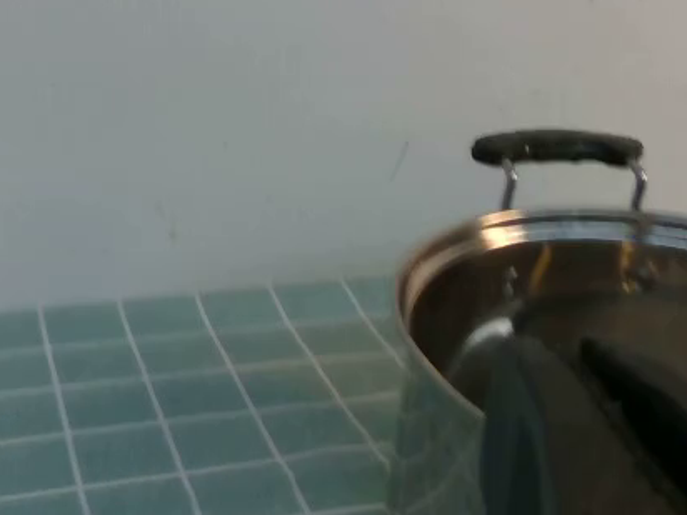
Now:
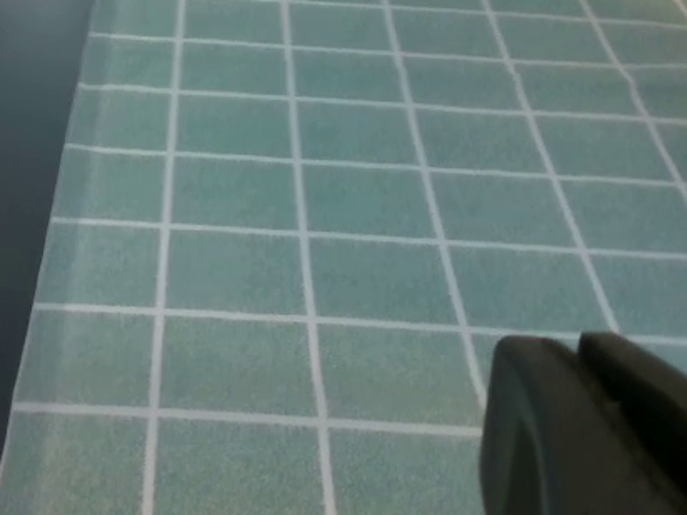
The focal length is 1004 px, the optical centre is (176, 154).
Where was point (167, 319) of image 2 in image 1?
out of view
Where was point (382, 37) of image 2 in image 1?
[65, 470]
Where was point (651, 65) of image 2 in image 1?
[307, 452]
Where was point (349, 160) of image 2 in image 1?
out of view
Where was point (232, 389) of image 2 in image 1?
out of view
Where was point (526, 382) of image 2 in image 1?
on the gripper
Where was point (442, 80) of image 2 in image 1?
[124, 510]
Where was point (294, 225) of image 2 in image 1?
out of view
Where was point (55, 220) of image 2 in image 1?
out of view
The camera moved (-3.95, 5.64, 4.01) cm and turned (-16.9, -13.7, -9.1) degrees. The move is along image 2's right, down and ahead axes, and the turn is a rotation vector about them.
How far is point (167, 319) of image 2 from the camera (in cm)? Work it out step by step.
In image 1: out of view, so can't triangulate
Depth ~ 31.9 cm
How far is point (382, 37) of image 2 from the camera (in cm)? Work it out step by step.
In image 1: (65, 470)
Lens distortion: small
With the camera's turn undone = (65, 470) rotated by (16.9, 13.7, 9.1) degrees = (283, 162)
Shift in y = 162 - 37 = 125 px
Pixels from centre = 162 - 154 = 8 px
Depth = (focal length * move down - pixels from centre * move ahead) / shift = (1004 * 5.64 - 8 * 4.01) / 125 = (5662.56 - 32.08) / 125 = 5630.48 / 125 = 45.0 cm
